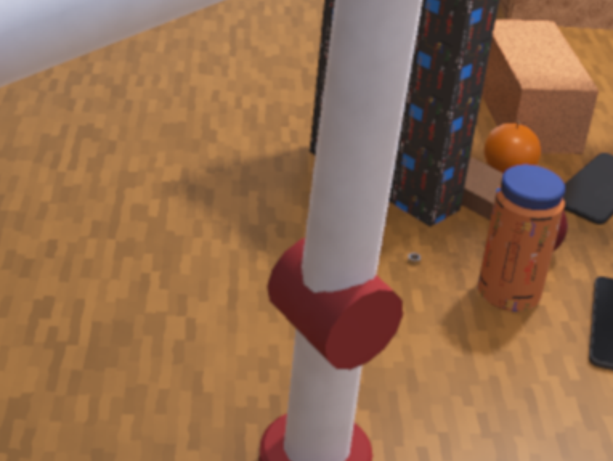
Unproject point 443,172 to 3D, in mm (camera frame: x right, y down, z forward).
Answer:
(150, -63, 1246)

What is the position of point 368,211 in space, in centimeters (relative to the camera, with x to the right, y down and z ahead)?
(4.3, -1.3, 79.1)

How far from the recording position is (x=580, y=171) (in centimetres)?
139.1

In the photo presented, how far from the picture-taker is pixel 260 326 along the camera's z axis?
112.5 centimetres

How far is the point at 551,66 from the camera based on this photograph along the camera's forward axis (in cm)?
142.6

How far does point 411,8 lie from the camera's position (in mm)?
709

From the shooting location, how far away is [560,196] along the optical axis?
1101mm

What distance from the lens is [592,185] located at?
4.483 ft

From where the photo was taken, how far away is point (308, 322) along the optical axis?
83.6cm

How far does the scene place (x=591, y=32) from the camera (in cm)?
173.7

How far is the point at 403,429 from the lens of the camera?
1029 millimetres

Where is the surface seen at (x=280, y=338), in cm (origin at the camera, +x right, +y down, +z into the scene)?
(-2.5, 10.3, 111.4)
